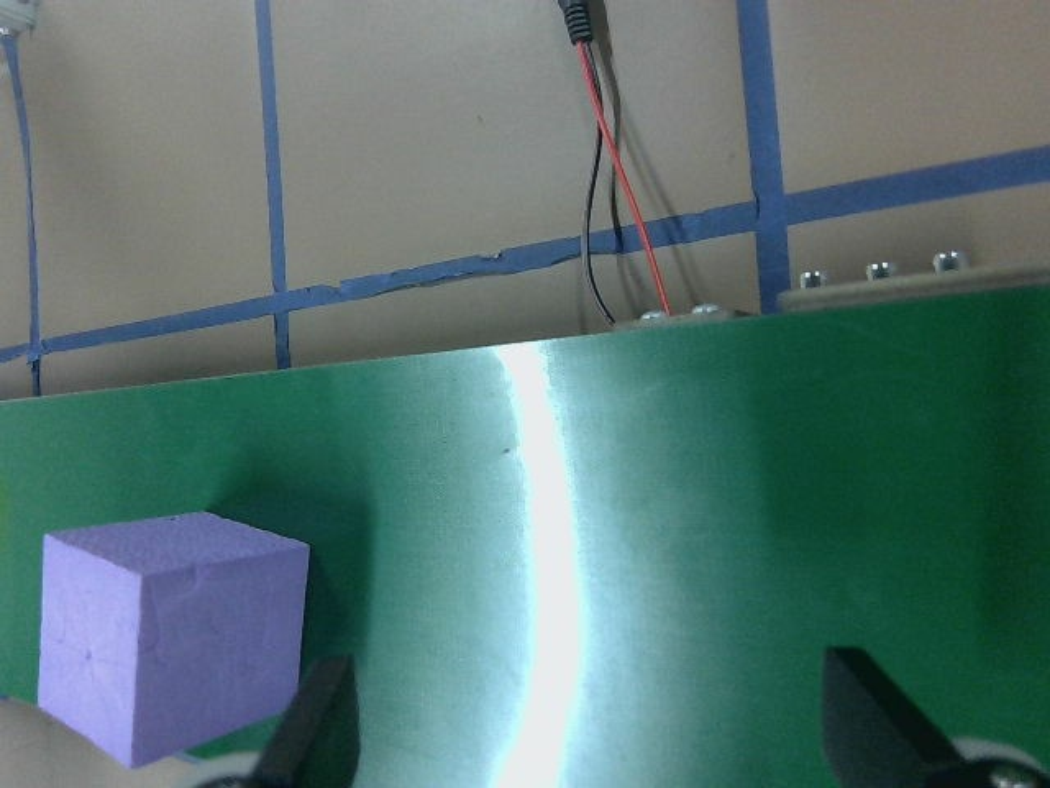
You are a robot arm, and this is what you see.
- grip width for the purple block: 3.3in
